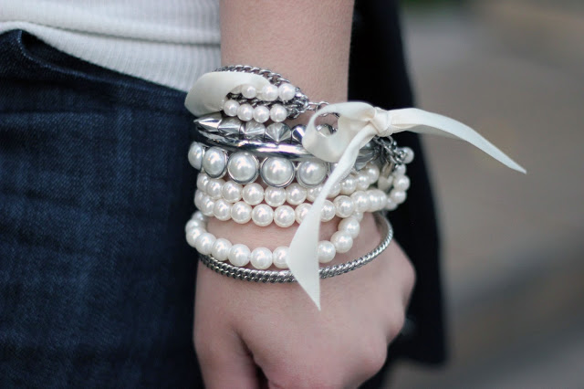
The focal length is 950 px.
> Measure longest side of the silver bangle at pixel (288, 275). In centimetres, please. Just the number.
6.6
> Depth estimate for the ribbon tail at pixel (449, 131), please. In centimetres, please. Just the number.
34.3
